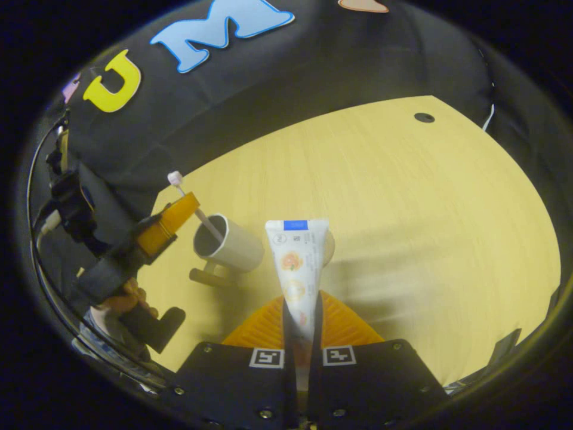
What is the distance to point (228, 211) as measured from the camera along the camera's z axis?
1.420 ft

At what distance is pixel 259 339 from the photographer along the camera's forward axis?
0.08m

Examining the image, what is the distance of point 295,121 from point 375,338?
608mm

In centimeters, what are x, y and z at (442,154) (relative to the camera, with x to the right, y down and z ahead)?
(30.6, -14.7, 28.6)

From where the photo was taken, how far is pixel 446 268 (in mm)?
198

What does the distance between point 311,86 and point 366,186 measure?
358mm

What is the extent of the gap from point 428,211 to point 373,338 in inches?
10.37

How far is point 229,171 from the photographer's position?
0.53 meters

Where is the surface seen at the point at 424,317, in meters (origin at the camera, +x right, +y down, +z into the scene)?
(0.181, 0.147, 0.177)

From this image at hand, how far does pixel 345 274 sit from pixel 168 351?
45.1 centimetres

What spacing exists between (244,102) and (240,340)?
60.1 centimetres

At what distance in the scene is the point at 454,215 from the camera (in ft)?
0.74

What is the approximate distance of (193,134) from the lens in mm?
570

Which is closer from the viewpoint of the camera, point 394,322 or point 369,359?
point 369,359

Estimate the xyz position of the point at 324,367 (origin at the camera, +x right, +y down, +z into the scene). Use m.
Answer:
(0.015, 0.068, 0.055)

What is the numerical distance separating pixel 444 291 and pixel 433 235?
9.7cm

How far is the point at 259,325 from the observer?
3.85 inches

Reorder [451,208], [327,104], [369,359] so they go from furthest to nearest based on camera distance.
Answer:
[327,104], [451,208], [369,359]

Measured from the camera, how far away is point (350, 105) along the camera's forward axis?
47.6cm

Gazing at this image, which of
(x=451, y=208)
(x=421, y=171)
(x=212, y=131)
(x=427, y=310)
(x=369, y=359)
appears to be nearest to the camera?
(x=369, y=359)

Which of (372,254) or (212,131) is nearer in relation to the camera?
(372,254)

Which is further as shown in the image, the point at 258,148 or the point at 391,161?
the point at 258,148

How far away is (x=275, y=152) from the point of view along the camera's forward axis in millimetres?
494
